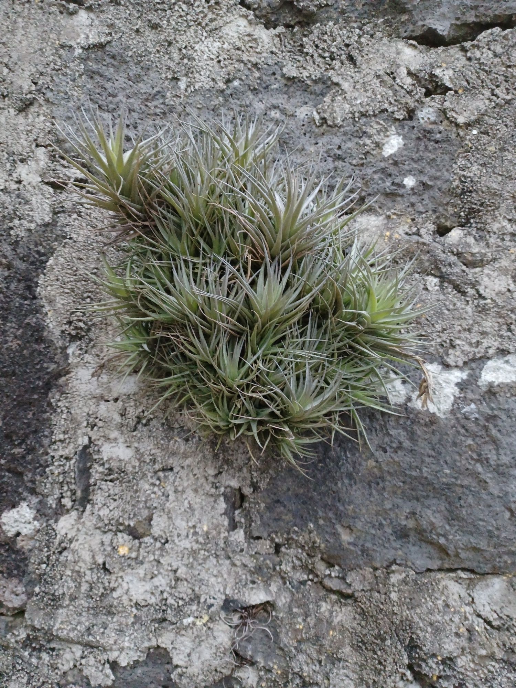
1. I'm curious how long the crevice in stone at column 83, row 475 is.
1: 25 mm
2: 54 mm
2: 54 mm
2. Measure the width of the crevice in stone at column 83, row 475 from the image.
11 mm.
3. At what distance from the camera does the crevice in stone at column 83, row 475 appear?
1: 455 mm
2: 884 mm
3: 1715 mm
4: 234 mm
1: 455 mm
